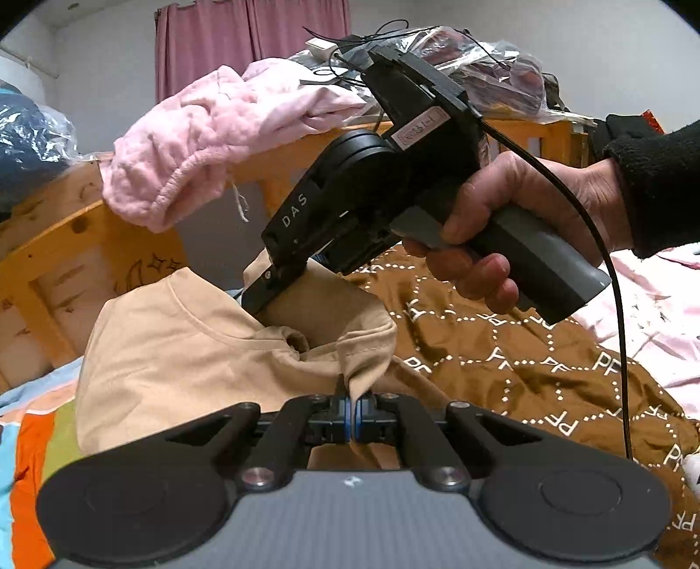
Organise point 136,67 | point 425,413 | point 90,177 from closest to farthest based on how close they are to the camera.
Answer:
point 425,413, point 90,177, point 136,67

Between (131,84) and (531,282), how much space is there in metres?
3.082

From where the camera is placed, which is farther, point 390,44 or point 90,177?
point 390,44

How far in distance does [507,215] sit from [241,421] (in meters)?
0.154

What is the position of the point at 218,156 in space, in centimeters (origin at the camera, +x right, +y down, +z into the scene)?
(-15.9, -17.0, 33.4)

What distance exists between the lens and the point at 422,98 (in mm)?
143

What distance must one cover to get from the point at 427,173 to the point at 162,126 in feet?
1.201

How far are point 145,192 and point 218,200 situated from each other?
125 mm

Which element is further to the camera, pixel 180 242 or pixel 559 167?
pixel 180 242

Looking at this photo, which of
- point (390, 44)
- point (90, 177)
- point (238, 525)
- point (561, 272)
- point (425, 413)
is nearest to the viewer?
point (238, 525)

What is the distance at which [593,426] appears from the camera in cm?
23.0

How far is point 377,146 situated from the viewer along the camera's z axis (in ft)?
0.477

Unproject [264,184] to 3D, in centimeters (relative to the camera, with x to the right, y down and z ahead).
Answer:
(-13.6, -17.9, 46.5)

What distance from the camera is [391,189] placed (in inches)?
6.59

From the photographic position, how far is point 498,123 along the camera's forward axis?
0.665 m

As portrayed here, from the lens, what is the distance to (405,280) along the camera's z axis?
41.1 cm

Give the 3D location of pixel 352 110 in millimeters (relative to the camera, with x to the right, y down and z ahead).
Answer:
(-1, -291, 438)

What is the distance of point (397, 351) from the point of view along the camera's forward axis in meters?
0.340

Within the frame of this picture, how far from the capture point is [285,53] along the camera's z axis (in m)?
2.245

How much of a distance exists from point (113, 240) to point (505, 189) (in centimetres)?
47.4

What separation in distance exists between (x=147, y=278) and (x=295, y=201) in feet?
1.242

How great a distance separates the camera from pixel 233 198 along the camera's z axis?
453mm

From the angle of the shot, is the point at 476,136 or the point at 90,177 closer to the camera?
the point at 476,136
